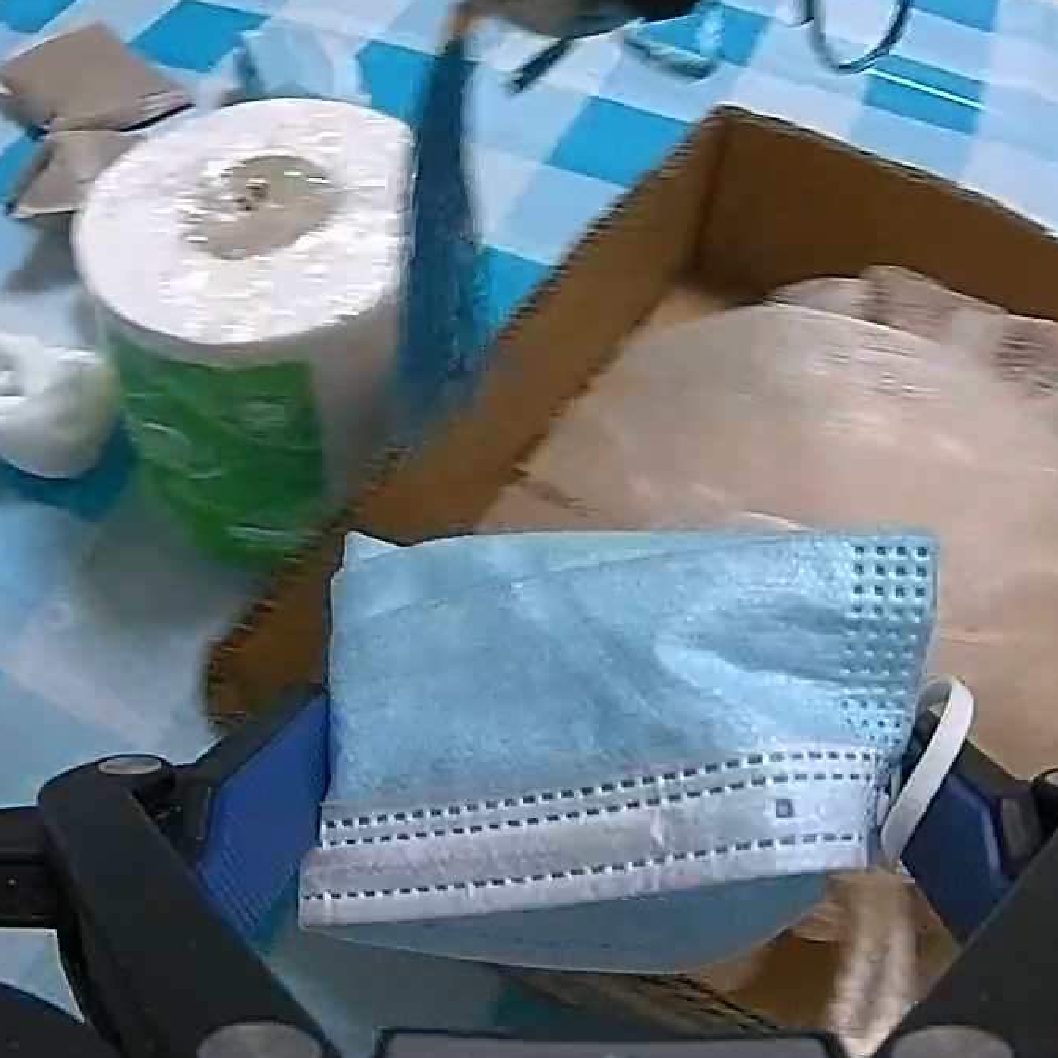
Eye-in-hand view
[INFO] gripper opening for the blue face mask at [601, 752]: 6.2 cm
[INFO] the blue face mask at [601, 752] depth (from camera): 12.0 cm
